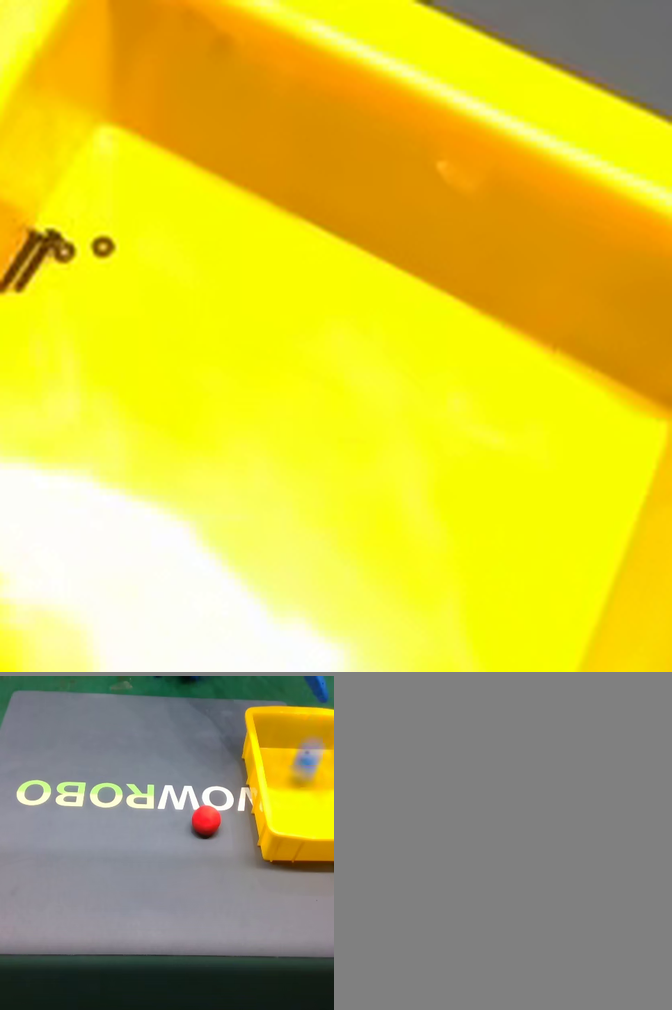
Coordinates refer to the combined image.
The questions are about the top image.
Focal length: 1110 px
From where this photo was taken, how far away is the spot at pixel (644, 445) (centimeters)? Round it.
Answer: Approximately 22 centimeters.
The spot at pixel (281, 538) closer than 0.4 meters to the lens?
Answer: yes
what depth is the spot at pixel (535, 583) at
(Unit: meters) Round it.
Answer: Estimated at 0.20 meters.
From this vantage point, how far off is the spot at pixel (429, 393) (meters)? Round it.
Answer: Approximately 0.21 meters.
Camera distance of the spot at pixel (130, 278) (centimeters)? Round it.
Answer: Estimated at 21 centimeters.
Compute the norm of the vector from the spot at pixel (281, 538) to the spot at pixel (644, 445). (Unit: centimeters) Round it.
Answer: Looks like 7 centimeters.
